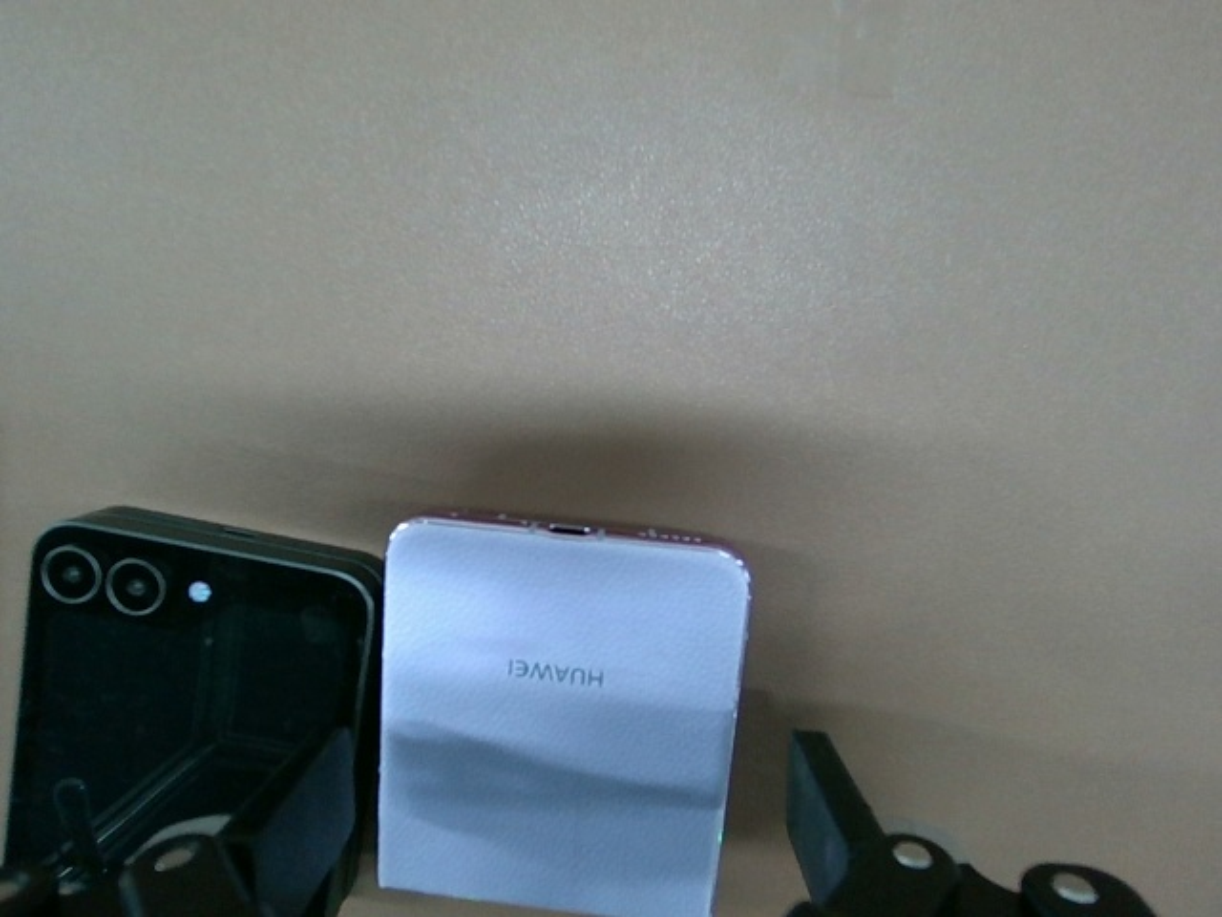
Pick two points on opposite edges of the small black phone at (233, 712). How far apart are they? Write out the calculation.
True size ≈ 7.4 cm
Opposite edges: (21, 683), (374, 732)
Apparent size = √((374 − 21)² + (732 − 683)²) = 356 px
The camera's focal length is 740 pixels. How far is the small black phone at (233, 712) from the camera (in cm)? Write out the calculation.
Depth = focal length × true size / apparent size = 740 × 7.4 / 356 = 15.4 cm
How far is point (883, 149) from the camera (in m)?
0.147
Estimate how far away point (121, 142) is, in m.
0.152
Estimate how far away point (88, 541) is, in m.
0.149
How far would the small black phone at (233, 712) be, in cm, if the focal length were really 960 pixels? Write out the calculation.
Depth = focal length × true size / apparent size = 960 × 7.4 / 356 = 20.0 cm
